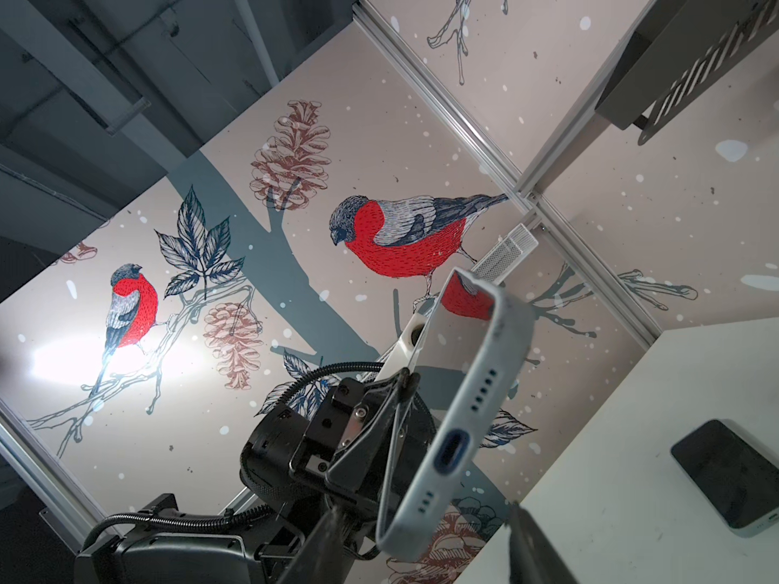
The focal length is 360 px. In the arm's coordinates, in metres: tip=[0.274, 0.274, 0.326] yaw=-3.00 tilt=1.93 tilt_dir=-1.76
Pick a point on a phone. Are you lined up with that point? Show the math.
Phone: pixel (753, 496)
Spot straight below the gripper: (427, 528)
Offset right in the image ~ 0.178 m
Offset up in the image ~ 0.274 m
Image right, in the arm's axes = (cos(yaw), sin(yaw)) = (cos(-3.00), sin(-3.00)) = (-0.990, -0.141)
Image up, in the arm's axes = (-sin(yaw), cos(yaw)) = (0.141, -0.990)
Move = offset right * image right + offset up * image up = 0.178 * (-0.990, -0.141) + 0.274 * (0.141, -0.990) = (-0.138, -0.296) m
New position = tip + move = (0.274, 0.274) + (-0.138, -0.296) = (0.136, -0.022) m
Distance to move = sqrt((-0.138)**2 + (-0.296)**2) = 0.327 m
Lined up (within 0.02 m)? 0.327 >= 0.02, so no
